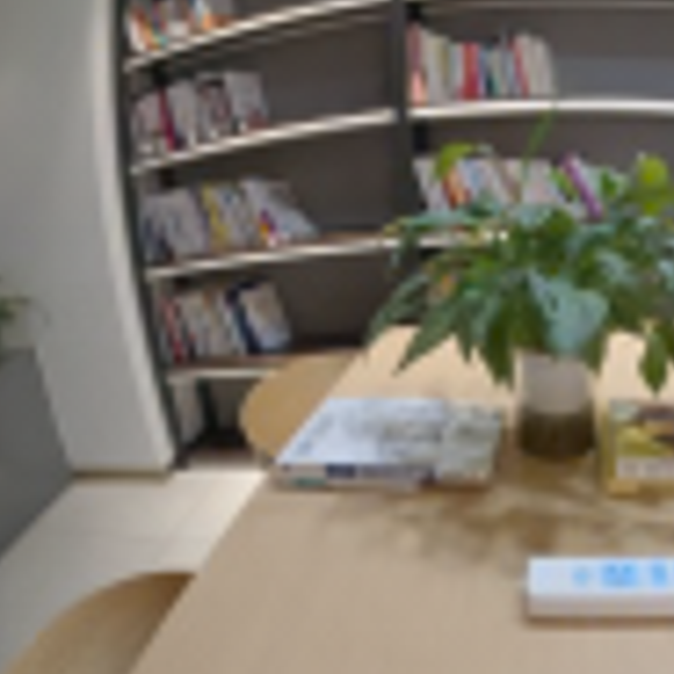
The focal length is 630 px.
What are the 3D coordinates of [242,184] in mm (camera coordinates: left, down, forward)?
(354, -545, 2210)

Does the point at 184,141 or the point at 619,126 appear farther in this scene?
the point at 184,141

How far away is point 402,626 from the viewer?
0.48 meters

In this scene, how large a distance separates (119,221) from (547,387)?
200.2 cm

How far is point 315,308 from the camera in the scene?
98.56 inches

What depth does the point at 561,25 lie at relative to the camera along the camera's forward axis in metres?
1.90

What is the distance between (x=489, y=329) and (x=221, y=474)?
2.07m

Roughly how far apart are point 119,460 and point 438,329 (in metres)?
2.25

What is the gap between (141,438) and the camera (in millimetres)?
2495

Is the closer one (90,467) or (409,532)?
(409,532)

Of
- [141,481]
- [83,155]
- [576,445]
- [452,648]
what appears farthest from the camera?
[141,481]

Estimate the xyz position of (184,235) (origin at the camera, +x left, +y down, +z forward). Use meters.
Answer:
(0.596, -0.400, 2.376)

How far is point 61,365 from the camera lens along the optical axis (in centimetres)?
250.0

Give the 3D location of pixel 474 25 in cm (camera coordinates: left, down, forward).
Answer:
(-40.1, -110.7, 199.2)

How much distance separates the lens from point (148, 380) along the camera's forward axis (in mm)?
2452

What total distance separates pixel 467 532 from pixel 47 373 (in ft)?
7.88

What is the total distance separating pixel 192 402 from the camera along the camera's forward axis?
2738 mm

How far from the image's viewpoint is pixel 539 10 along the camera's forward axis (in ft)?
6.26

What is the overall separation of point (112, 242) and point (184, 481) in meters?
0.97

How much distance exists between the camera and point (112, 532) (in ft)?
7.22

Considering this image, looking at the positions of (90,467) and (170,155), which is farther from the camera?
(90,467)

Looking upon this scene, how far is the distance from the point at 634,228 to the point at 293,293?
200.6 cm

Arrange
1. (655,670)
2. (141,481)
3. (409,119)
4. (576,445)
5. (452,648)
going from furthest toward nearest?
1. (141,481)
2. (409,119)
3. (576,445)
4. (452,648)
5. (655,670)
